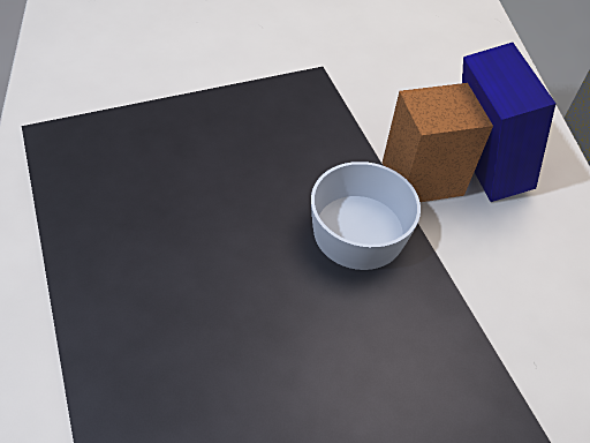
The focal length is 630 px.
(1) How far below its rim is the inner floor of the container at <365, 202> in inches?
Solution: 1.3
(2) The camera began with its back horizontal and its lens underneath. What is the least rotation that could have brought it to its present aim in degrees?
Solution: 38
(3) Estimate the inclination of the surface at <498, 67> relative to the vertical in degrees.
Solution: 77
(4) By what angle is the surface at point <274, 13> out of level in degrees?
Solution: 0
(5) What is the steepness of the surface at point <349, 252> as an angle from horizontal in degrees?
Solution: 83
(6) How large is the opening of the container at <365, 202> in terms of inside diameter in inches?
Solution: 3.0
